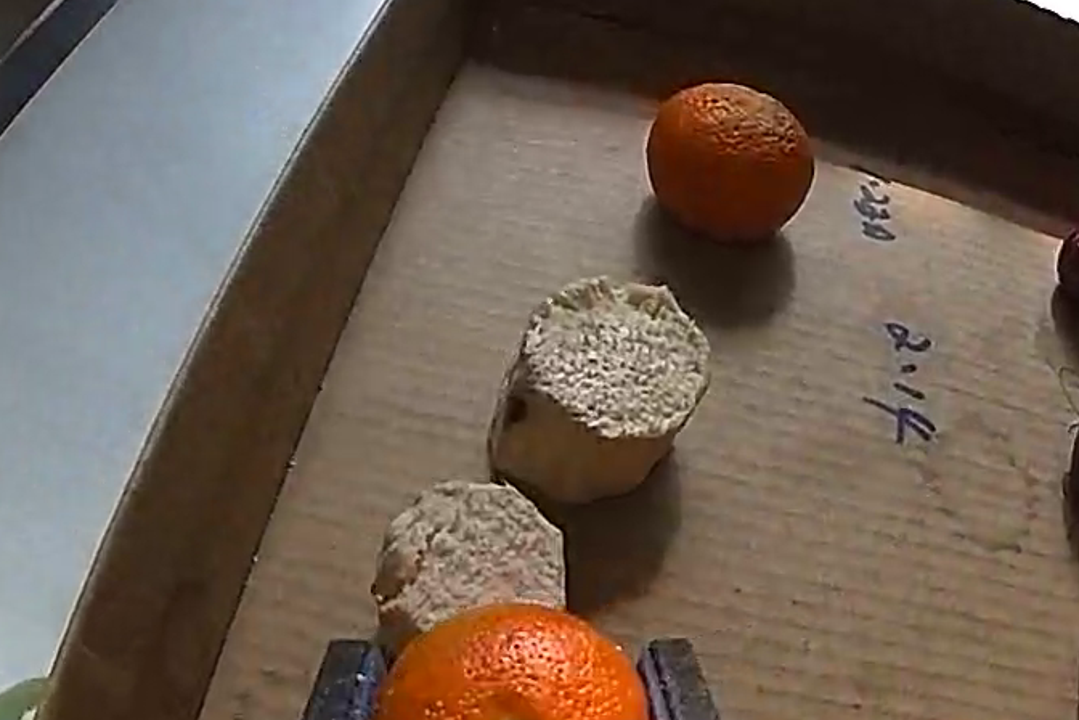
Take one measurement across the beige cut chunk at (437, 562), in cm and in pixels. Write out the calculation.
True size ~ 2.7 cm
Edge pixels: (371, 581), (558, 530)
Apparent size = sqrt((558 - 371)**2 + (581 - 530)**2) = 194 px
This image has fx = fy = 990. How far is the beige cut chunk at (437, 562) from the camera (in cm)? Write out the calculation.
Depth = focal length * true size / apparent size = 990 * 2.7 / 194 = 13.8 cm
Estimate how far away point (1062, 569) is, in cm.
15.9
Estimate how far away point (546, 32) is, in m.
0.220
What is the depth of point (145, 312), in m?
0.166
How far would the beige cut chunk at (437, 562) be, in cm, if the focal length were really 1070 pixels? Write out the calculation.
Depth = focal length * true size / apparent size = 1070 * 2.7 / 194 = 14.9 cm
